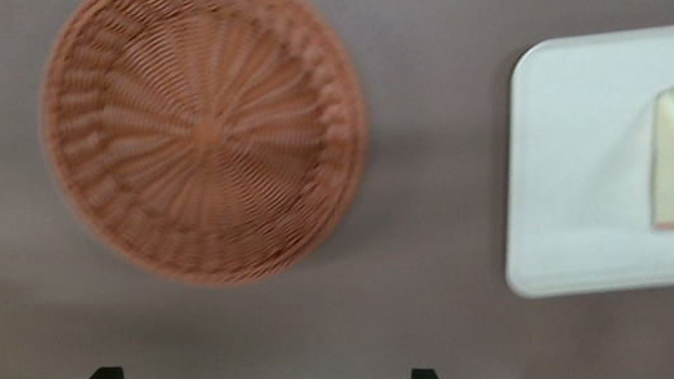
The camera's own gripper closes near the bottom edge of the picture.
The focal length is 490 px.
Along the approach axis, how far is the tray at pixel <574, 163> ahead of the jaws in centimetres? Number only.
34.0

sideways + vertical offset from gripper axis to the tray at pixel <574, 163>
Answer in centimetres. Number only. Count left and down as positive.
[-28.5, -5.5]

